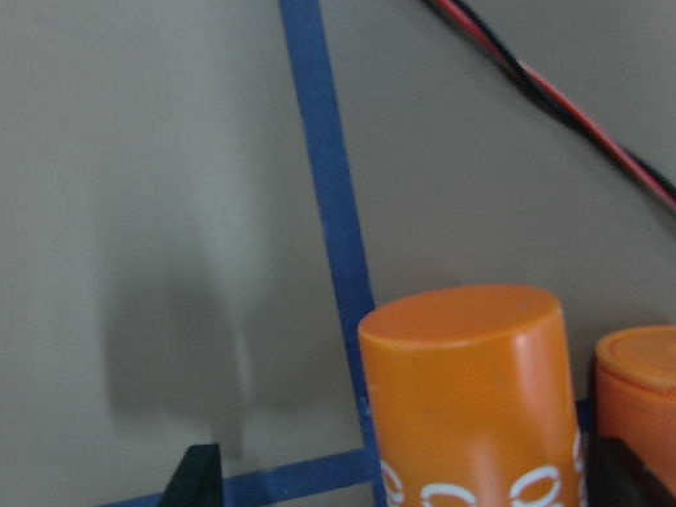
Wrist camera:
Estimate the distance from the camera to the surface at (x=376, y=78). approximately 15.4 cm
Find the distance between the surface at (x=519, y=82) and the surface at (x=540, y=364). approximately 7.6 cm
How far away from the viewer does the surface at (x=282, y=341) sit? approximately 16.2 cm
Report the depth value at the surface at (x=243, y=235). approximately 15.8 cm
